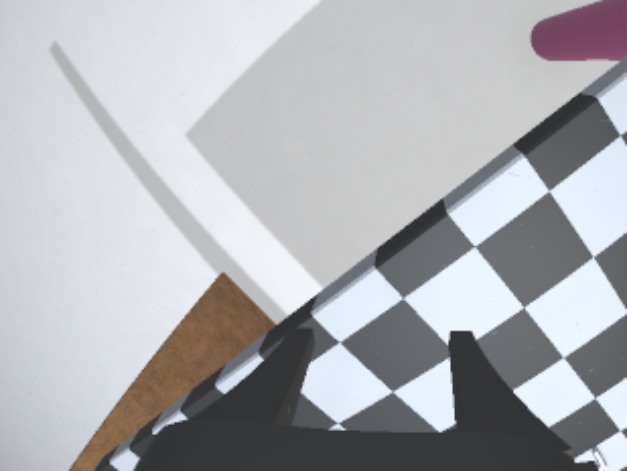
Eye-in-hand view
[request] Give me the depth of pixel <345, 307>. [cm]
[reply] About 27.2cm
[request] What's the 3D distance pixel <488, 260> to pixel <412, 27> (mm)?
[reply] About 707mm
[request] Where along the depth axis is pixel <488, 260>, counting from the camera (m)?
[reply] About 0.242m
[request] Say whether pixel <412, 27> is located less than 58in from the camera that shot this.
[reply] Yes
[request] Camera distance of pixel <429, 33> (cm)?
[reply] About 79.7cm
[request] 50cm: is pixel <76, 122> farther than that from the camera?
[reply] Yes
